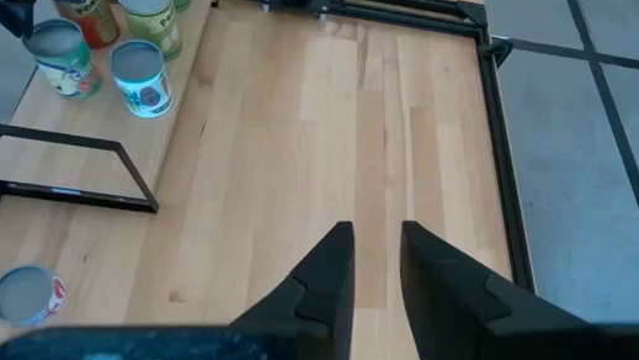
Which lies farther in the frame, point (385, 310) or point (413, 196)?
point (413, 196)

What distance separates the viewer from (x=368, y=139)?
65.0cm

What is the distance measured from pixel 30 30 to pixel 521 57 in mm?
2103

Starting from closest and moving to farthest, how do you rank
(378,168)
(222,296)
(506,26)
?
(222,296)
(378,168)
(506,26)

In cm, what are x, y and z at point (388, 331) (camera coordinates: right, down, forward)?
(9.2, 19.9, 52.8)

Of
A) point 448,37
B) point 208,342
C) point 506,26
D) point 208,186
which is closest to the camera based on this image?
point 208,342

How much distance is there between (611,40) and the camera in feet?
7.095

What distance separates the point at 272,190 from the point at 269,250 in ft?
0.294

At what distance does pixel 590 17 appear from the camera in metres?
2.214

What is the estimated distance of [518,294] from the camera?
64 millimetres

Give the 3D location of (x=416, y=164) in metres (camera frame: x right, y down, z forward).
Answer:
(0.158, -0.025, 0.642)

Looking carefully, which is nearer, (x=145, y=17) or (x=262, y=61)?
(x=145, y=17)

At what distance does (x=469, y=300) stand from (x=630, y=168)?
2249mm

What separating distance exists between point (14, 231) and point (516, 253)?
0.689 meters

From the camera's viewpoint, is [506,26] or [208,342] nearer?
[208,342]

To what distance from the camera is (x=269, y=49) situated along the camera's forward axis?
70.0 cm

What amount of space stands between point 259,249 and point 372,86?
0.344 meters

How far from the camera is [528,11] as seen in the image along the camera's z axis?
7.069 ft

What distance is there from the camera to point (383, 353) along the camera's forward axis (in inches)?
20.33

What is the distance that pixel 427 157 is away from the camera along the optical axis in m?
0.652

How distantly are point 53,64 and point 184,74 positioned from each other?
164 millimetres

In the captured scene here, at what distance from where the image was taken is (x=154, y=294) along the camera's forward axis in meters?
0.510

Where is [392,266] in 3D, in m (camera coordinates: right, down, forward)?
(0.103, 0.123, 0.566)
